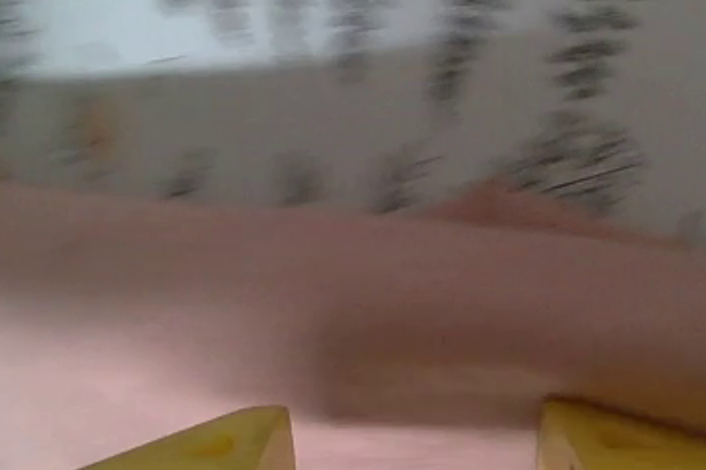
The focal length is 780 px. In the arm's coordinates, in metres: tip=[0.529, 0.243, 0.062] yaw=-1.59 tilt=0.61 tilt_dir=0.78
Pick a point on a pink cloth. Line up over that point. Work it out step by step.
Pink cloth: at (46, 332)
Spot straight below the gripper: (461, 400)
Offset right in the image ≈ -0.081 m
Offset up in the image ≈ 0.001 m
Image right, in the arm's axes = (cos(yaw), sin(yaw)) = (cos(-1.59), sin(-1.59)) = (-0.019, -1.000)
Image up, in the arm's axes = (-sin(yaw), cos(yaw)) = (1.000, -0.019)
Move = offset right × image right + offset up × image up = -0.081 × (-0.019, -1.000) + 0.001 × (1.000, -0.019) = (0.003, 0.081) m
Goal = tip + move = (0.529, 0.243) + (0.003, 0.081) = (0.532, 0.324) m
Length of the move = √(0.003² + 0.081²) = 0.081 m
Lined up to begin with (within 0.02 m)? 0.081 ≥ 0.02, so no
